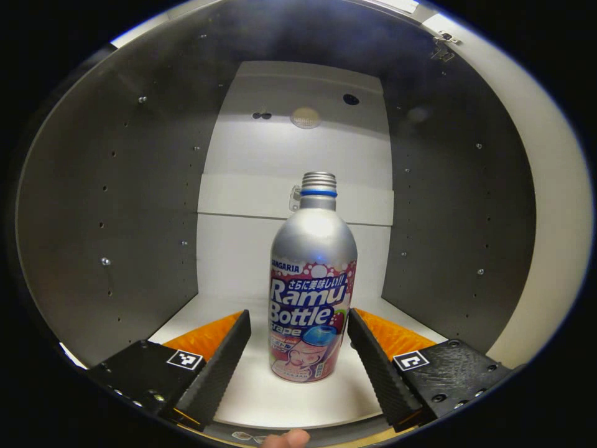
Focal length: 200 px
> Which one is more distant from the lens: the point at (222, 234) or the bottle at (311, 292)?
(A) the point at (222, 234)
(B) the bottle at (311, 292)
(A) the point at (222, 234)
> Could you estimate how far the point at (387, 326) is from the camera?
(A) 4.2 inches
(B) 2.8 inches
(A) 4.2 inches
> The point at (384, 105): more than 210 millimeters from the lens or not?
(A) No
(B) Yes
(B) Yes
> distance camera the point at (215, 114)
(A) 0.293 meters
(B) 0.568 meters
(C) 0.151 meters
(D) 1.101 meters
(A) 0.293 meters
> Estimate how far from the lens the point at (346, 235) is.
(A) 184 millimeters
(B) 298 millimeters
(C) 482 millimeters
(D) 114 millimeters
(D) 114 millimeters
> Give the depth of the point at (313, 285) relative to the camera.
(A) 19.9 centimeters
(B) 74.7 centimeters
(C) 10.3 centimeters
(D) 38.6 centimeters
(C) 10.3 centimeters
